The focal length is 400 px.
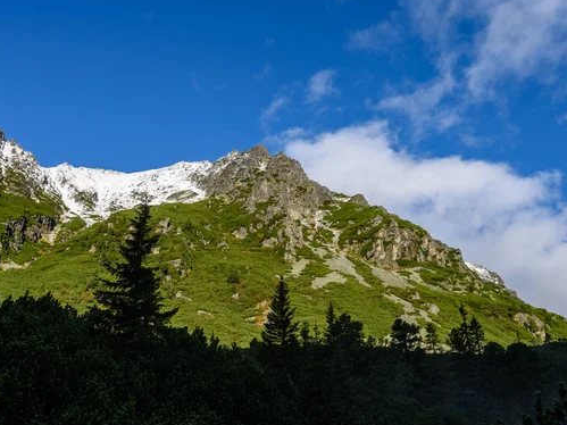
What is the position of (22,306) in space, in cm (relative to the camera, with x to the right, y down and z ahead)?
(-1145, 413, 1681)

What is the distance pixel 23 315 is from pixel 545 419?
17357 millimetres

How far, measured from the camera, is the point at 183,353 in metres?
17.0

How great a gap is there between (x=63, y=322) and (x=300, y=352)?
2796cm

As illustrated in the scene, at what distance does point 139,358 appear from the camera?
1539 centimetres

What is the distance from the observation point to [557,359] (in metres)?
56.4

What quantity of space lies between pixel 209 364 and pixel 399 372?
44.0m

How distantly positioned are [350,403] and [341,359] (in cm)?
1878

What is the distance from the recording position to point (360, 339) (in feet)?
229

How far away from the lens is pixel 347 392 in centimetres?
3307

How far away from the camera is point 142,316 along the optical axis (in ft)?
70.1

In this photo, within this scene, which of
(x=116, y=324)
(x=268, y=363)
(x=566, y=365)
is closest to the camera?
(x=116, y=324)

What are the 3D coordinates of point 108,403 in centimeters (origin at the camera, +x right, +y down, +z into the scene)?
(-447, 490, 990)

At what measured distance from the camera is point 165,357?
620 inches

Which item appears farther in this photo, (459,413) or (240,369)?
(459,413)

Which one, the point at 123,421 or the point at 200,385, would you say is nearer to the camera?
the point at 123,421

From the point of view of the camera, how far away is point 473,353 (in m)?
58.3

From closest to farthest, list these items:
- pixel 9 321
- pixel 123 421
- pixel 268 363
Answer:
pixel 123 421
pixel 9 321
pixel 268 363

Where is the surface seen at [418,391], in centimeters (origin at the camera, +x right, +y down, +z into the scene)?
(1630, 2177, 4889)

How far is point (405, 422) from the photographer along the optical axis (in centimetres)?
2969

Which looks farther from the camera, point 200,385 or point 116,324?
point 116,324

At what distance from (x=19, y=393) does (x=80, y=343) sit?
546cm
